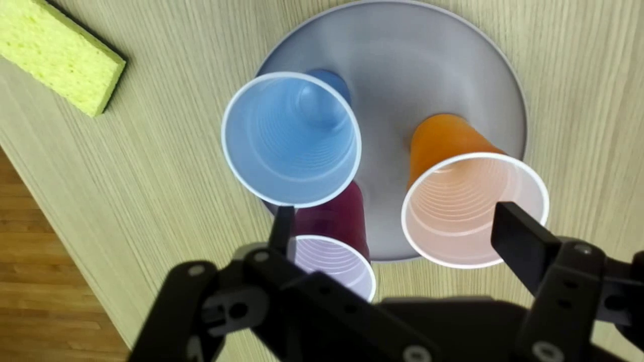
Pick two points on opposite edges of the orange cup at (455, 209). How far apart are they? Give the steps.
Physical size ≈ 8.4 cm
Edge pixels: (423, 255), (499, 149)
Size in pixels = √((499 - 423)² + (255 - 149)²) = 130 px
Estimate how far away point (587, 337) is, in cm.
7.6
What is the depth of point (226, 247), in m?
0.45
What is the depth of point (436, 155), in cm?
24.2
